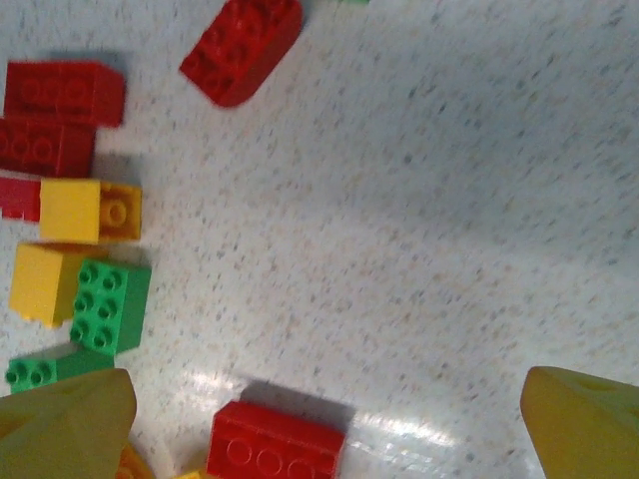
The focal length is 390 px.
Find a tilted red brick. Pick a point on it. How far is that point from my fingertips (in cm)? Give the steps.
Where the fingertips would meet: pixel (326, 388), depth ≈ 9.3 cm
Tilted red brick: pixel (241, 45), depth ≈ 18.9 cm
Forward = object depth − fingertip depth = 18.9 − 9.3 = 9.6 cm
Right of the fingertips ≈ -4.0 cm
Down from the fingertips ≈ -13.1 cm
Straight-line distance = √(forward² + right² + down²) = √(9.6² + (-4.0)² + (-13.1)²) = 16.7 cm
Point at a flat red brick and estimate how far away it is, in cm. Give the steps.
Location: (275, 443)
Edges: (211, 440), (344, 440)
Size in the image = 344 − 211 = 133 px
True size ≈ 6.6 cm
Distance from the camera = focal length × true size ÷ size in the image = 390 × 6.6 ÷ 133 = 19.4 cm
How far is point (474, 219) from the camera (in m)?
0.180
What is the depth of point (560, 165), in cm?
17.1
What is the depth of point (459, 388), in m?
0.183
